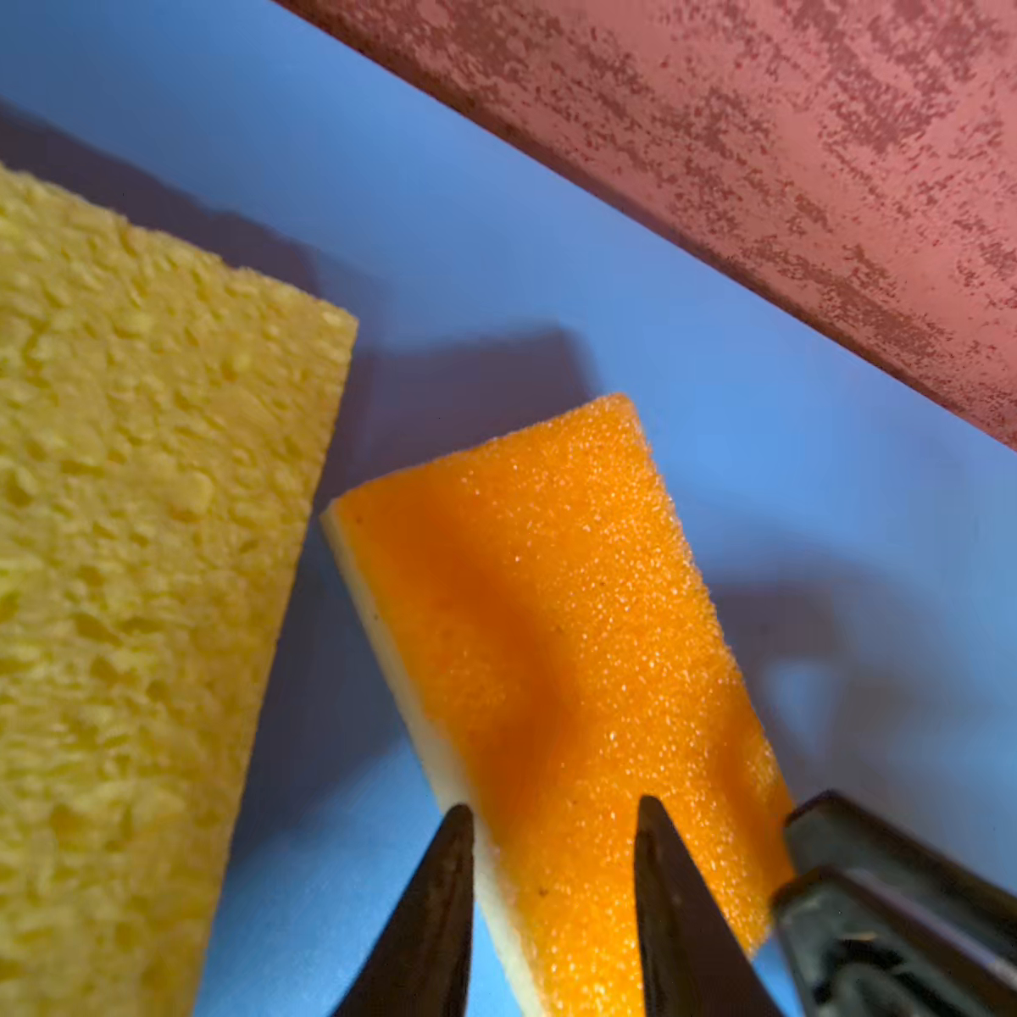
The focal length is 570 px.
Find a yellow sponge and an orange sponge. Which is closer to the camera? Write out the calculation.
Yellow sponge: pixel (44, 404), depth: about 8.0 cm
Orange sponge: pixel (530, 595), depth: about 10.9 cm
Depths: 8.0 < 10.9
Closer to the camera: yellow sponge
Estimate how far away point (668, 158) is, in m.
0.227
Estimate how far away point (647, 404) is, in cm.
16.2
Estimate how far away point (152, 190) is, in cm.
10.6
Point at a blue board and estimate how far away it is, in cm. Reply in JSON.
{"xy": [863, 517], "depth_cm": 20.8}
